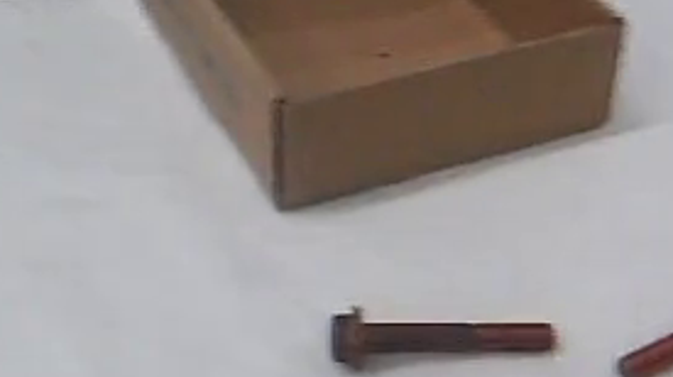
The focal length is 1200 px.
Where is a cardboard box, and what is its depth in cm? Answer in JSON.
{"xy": [373, 30], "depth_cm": 52.9}
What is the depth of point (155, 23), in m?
0.50
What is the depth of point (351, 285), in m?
0.41
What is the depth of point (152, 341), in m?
0.38
